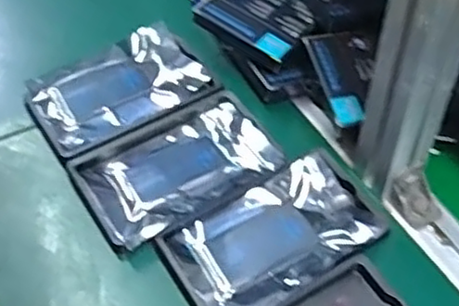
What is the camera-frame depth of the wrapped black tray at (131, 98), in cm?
61.5
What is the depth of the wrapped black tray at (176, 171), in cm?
56.1
